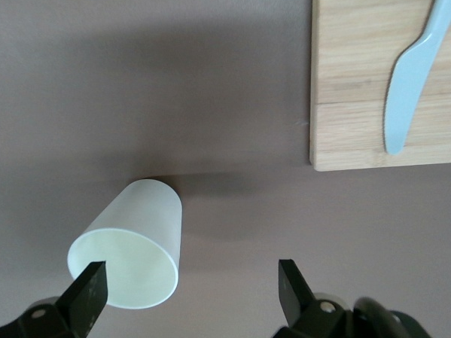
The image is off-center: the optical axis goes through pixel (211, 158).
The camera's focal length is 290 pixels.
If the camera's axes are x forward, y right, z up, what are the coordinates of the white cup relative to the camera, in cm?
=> (21.3, -4.9, -3.5)
